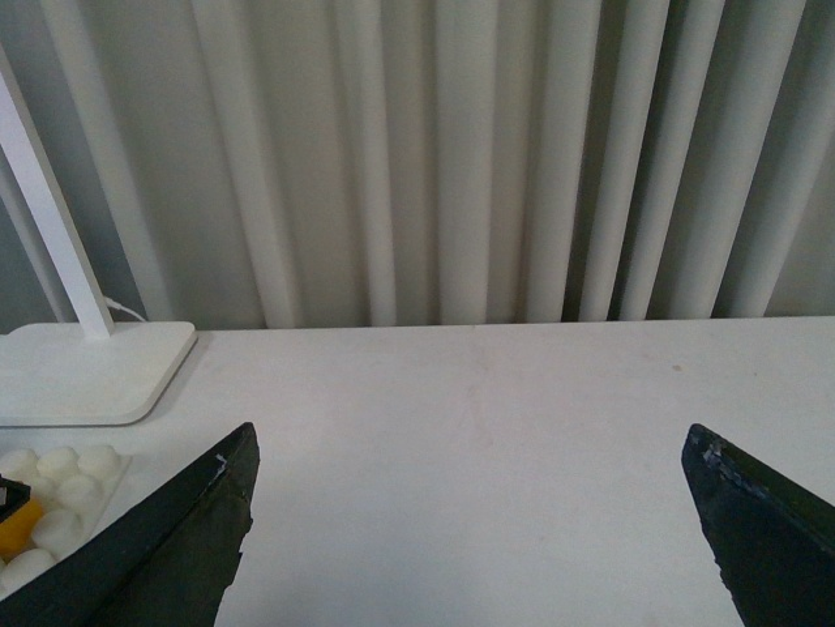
[INFO] the yellow block approach-axis distance ahead of gripper (mm): 153
[INFO] sideways and up-down end effector shift to the yellow block (mm; use signs: + is right and up): (-276, -224)
